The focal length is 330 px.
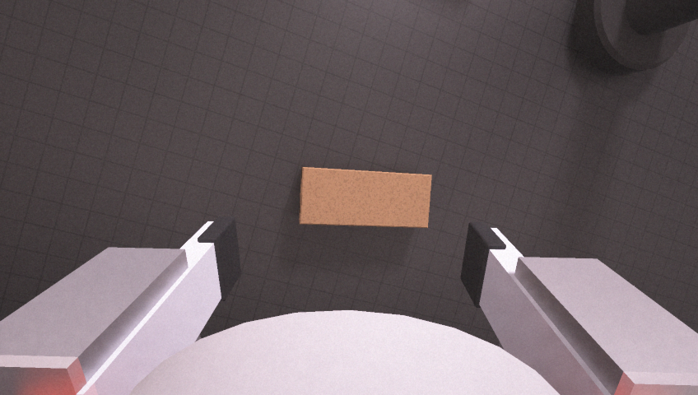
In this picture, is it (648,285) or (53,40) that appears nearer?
(53,40)

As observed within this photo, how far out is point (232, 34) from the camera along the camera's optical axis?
218mm

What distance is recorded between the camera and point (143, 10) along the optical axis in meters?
0.208

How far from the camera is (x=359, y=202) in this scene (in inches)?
8.68

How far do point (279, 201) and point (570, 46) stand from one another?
0.261 meters

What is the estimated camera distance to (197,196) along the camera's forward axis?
22.3 centimetres

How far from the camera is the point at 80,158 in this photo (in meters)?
0.209

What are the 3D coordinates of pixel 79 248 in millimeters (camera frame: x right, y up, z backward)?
(-176, -34, -213)

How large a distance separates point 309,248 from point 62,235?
15.8 cm

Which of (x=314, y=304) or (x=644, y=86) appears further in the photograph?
(x=644, y=86)

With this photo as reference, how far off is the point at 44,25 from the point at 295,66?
0.151 m

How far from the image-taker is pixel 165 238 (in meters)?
0.221

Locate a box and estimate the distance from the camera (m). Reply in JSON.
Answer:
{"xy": [364, 198], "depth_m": 0.221}

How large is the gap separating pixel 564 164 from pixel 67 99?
362 mm

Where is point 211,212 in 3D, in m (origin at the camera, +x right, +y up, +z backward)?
(-0.095, -0.010, -0.225)

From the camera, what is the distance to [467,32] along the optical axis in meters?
0.247

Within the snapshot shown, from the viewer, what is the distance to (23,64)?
0.199m

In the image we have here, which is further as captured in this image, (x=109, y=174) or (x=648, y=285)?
(x=648, y=285)
